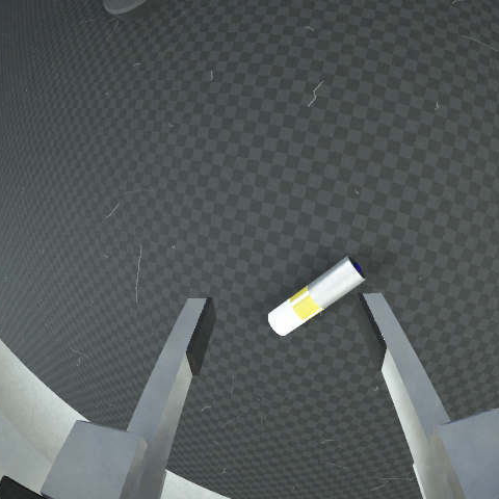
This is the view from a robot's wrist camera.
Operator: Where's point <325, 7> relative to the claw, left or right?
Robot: right
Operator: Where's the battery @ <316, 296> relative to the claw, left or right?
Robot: right
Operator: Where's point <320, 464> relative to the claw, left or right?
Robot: right
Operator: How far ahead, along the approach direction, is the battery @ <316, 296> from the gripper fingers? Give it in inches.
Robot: 2.3
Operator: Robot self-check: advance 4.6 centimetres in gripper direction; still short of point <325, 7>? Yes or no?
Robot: yes
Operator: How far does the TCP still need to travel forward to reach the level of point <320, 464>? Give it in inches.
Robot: 1.5
